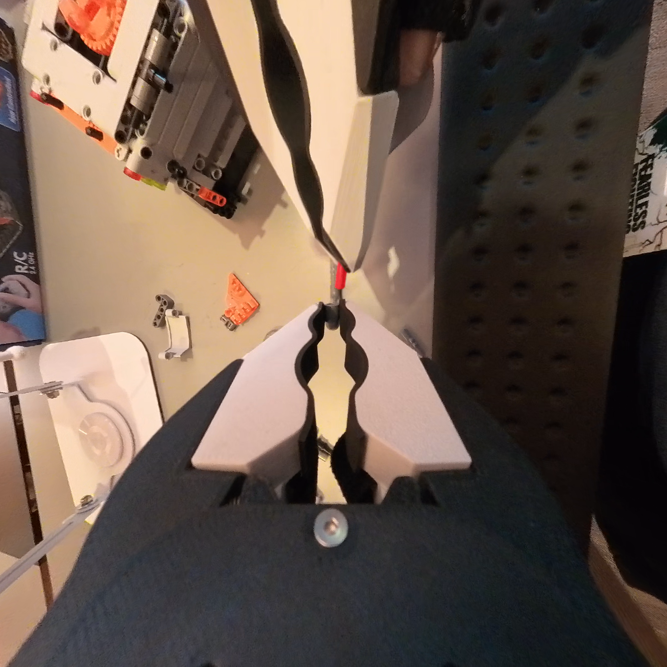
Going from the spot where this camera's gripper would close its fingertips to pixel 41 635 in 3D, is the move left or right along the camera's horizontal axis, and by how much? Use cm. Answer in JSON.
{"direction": "left", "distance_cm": 4.3}

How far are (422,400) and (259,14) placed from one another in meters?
0.118

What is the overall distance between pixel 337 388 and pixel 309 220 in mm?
154

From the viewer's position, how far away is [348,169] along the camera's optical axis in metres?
0.086

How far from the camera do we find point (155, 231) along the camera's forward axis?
26.6 cm

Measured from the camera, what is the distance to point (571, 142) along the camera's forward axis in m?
0.155

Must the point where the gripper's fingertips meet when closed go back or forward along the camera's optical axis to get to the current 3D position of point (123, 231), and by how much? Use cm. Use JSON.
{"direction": "forward", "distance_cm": 12.5}

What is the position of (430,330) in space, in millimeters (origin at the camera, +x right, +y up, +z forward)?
(72, 2, 208)

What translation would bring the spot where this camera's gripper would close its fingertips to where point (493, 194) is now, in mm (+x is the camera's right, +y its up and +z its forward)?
(96, 69, 17)

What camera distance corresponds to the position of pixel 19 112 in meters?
0.288

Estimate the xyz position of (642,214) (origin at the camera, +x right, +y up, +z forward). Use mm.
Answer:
(170, 66, 154)

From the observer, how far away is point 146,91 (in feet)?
0.432

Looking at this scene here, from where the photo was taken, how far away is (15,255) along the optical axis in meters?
0.294

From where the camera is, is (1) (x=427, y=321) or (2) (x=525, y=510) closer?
(2) (x=525, y=510)

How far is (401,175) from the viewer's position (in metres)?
0.200

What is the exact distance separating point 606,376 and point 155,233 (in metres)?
0.366

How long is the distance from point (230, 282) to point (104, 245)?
15.6 cm

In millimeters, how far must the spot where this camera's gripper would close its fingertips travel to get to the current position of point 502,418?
136

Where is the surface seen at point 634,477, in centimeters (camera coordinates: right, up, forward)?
(19.4, -9.3, 18.0)

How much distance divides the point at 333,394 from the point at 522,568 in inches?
7.71

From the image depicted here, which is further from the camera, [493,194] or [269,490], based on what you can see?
[493,194]

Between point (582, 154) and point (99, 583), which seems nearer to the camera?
point (99, 583)

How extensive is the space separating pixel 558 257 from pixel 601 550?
0.644 m

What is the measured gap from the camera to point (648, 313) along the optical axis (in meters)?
0.158

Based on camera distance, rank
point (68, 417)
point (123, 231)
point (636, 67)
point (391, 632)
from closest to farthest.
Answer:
point (391, 632) → point (636, 67) → point (123, 231) → point (68, 417)

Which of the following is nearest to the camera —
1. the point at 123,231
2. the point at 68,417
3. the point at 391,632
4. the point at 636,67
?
the point at 391,632

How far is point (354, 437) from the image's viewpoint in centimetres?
7.4
